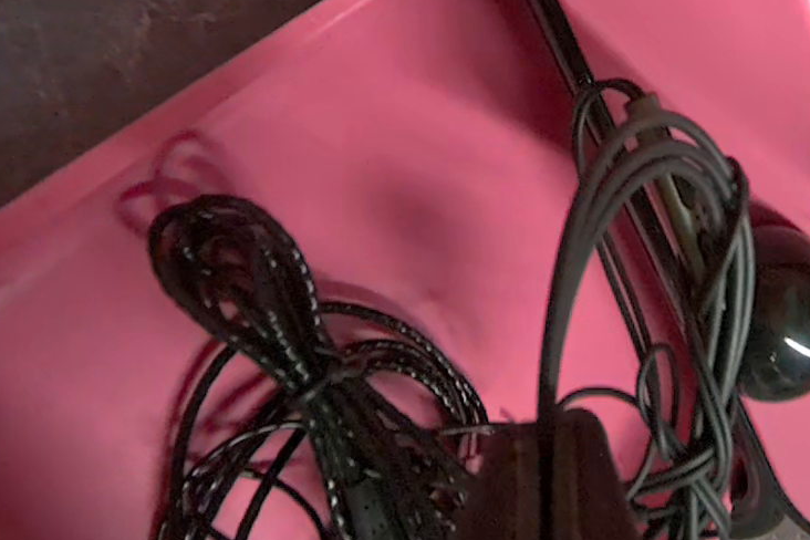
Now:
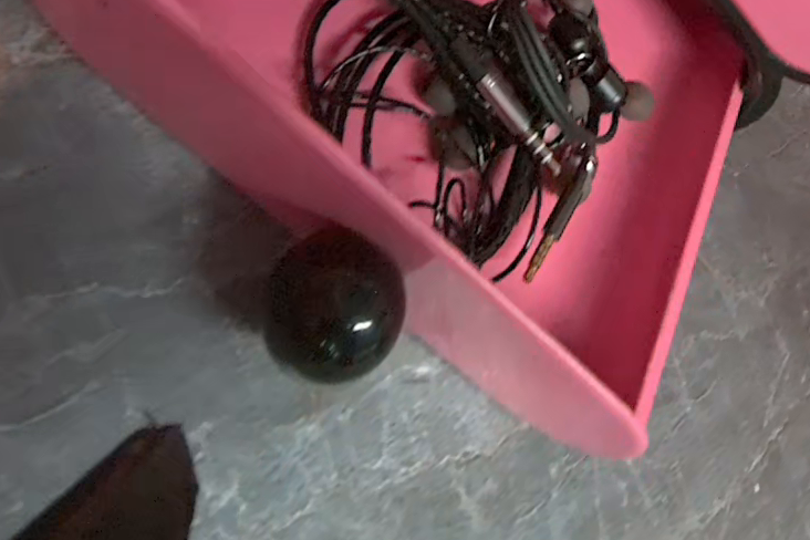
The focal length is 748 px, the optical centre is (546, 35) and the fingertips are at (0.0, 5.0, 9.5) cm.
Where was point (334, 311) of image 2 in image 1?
out of view
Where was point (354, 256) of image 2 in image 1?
out of view
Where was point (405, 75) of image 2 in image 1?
[306, 465]
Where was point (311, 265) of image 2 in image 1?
out of view
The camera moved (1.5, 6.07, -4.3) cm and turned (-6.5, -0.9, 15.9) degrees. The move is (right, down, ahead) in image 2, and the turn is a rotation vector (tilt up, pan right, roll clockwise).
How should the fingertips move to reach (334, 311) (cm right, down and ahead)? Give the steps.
In image 1: out of view, so can't triangulate
Depth by eye: about 15.3 cm
Right of the camera: about -4.3 cm
Down from the camera: about 5.3 cm
Offset = (right, down, depth) - fingertips = (-4.3, 5.3, 15.3) - (0.0, 5.0, 9.5) = (-4.3, 0.3, 5.8) cm
Between the fingers? no
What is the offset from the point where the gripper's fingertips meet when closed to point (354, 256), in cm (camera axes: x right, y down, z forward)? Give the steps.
In image 1: out of view, so can't triangulate
Depth by eye: about 16.0 cm
Right of the camera: about -4.1 cm
Down from the camera: about 4.4 cm
Offset = (right, down, depth) - fingertips = (-4.1, 4.4, 16.0) - (0.0, 5.0, 9.5) = (-4.1, -0.6, 6.5) cm
Between the fingers? no
